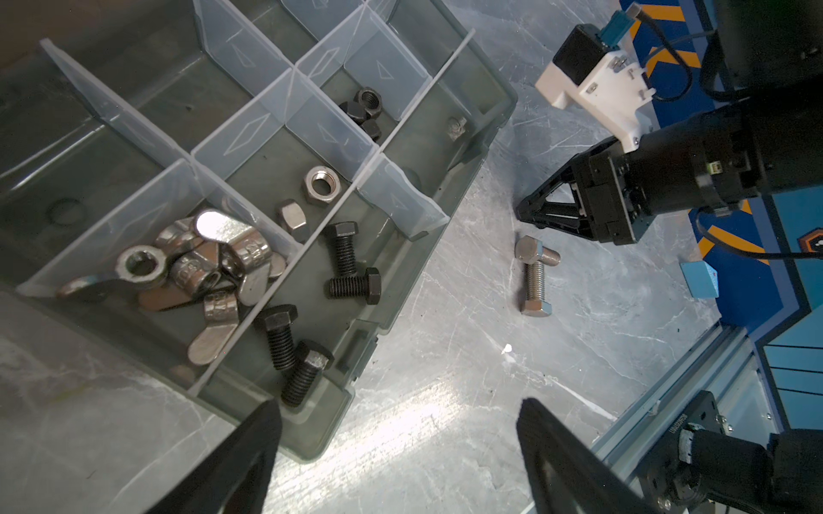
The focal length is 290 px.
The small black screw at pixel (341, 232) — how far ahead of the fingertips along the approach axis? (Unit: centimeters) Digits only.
11.6
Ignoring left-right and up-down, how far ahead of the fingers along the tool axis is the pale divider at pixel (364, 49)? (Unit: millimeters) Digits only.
191
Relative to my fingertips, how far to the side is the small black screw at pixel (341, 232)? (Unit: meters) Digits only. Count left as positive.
+0.038
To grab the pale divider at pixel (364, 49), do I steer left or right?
left
